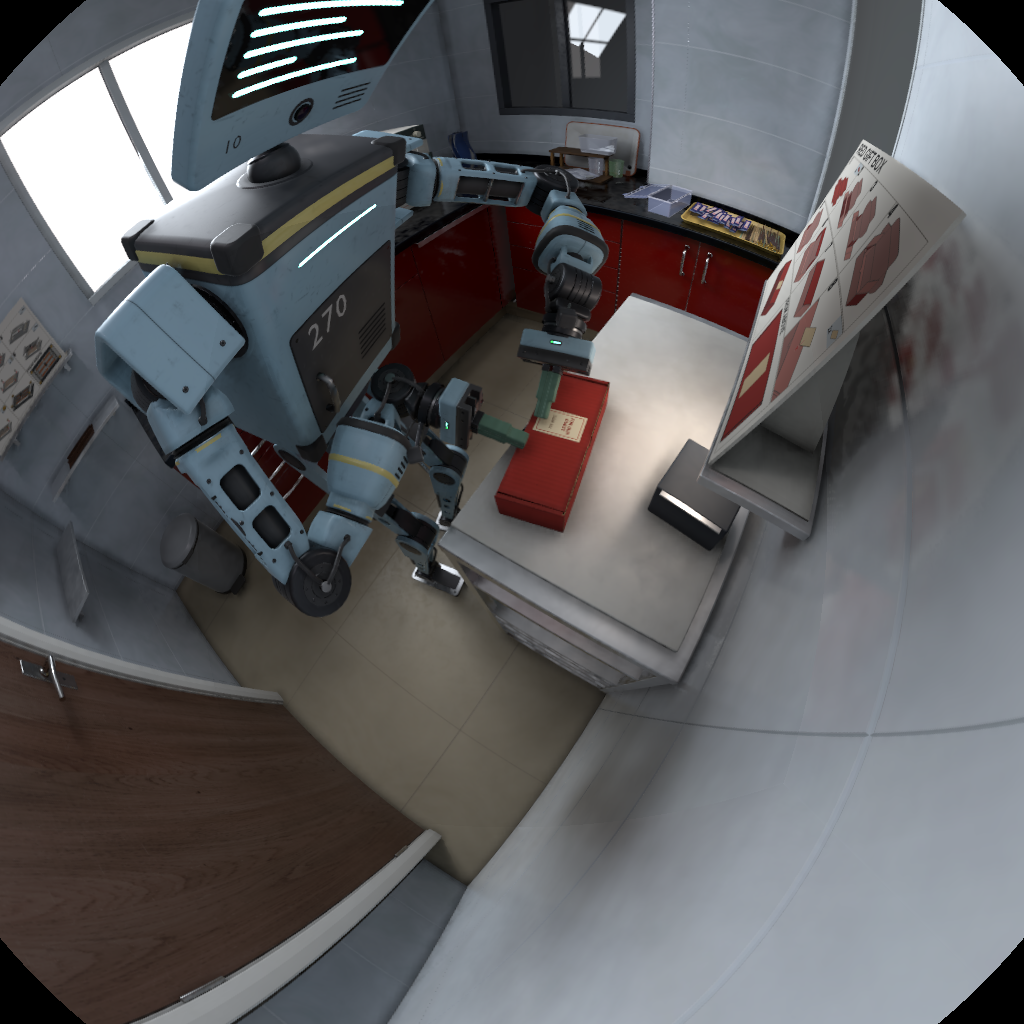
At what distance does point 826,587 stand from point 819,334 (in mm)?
185

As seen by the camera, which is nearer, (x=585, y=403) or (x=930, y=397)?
(x=930, y=397)

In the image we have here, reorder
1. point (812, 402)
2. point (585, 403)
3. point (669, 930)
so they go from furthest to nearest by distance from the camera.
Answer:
1. point (585, 403)
2. point (812, 402)
3. point (669, 930)

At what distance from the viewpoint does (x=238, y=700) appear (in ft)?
3.372

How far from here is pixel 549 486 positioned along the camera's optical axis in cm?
57.0

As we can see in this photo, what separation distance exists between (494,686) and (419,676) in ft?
0.878

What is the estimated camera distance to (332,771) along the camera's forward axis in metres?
1.056

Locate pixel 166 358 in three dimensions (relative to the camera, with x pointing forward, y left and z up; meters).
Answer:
(0.264, 0.332, 0.147)

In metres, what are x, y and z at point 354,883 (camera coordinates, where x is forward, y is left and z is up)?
(0.578, 0.355, -0.838)

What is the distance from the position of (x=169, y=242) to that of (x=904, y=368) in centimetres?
70.2

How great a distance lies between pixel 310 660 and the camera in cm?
135.2

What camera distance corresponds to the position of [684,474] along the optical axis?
0.536 metres

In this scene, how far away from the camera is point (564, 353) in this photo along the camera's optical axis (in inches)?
22.25

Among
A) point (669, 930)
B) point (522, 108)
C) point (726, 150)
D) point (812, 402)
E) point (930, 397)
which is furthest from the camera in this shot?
point (522, 108)

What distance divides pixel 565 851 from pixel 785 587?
1.537 feet

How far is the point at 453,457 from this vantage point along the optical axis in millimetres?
1101

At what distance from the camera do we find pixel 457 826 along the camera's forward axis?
1047 millimetres

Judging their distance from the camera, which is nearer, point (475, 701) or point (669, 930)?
point (669, 930)

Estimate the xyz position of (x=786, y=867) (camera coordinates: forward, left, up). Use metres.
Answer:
(0.100, -0.126, -0.163)

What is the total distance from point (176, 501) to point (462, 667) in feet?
4.930

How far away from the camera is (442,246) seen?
1.404m

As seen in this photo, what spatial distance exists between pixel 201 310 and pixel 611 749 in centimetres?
88.2

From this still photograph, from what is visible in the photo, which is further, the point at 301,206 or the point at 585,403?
the point at 585,403
